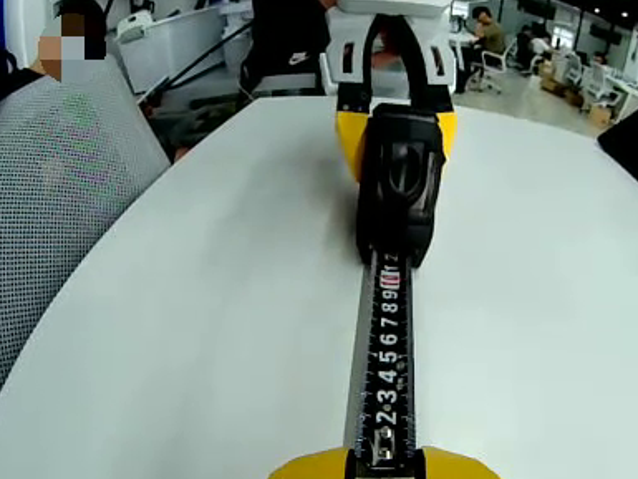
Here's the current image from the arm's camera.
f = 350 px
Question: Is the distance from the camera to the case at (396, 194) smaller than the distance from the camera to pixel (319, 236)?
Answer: Yes

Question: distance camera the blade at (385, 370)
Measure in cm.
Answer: ~14.1 centimetres

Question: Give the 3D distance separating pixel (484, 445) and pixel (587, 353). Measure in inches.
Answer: ~3.5 inches

